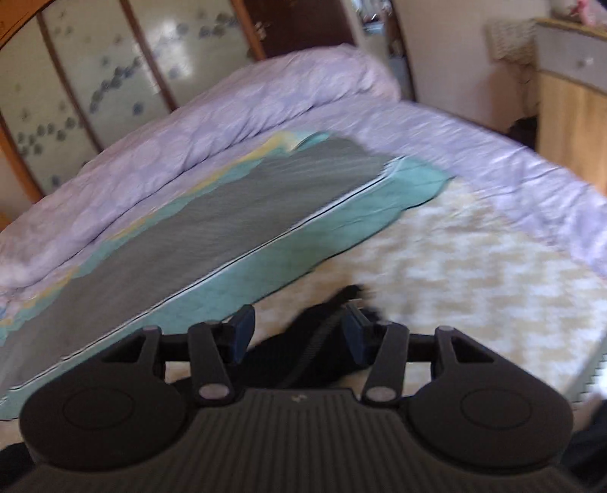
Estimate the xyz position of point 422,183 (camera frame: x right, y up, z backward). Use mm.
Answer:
(191, 91, -398)

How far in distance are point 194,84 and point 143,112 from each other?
42.7cm

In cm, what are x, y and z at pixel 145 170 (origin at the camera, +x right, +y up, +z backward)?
(-47.8, 23.0, -78.1)

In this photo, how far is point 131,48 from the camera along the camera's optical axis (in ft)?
4.50

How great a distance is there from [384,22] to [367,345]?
9.800 ft

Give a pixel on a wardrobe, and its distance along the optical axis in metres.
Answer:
[95, 76], 1.371 metres

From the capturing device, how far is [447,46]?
44.42 inches

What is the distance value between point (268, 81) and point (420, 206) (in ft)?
2.32

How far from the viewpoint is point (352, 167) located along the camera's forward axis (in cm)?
49.1

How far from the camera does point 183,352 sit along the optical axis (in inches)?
3.25

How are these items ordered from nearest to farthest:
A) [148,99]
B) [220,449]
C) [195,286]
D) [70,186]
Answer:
[220,449] → [195,286] → [70,186] → [148,99]

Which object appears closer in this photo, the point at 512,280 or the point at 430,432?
the point at 430,432

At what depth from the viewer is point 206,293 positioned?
0.38 meters

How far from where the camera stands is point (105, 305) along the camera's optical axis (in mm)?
434

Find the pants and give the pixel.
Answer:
[288,352]

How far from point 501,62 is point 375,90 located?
2.524 feet

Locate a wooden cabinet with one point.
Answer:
(569,113)

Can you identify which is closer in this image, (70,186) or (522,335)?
(522,335)

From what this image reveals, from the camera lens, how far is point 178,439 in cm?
4.1

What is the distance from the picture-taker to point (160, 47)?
4.776ft
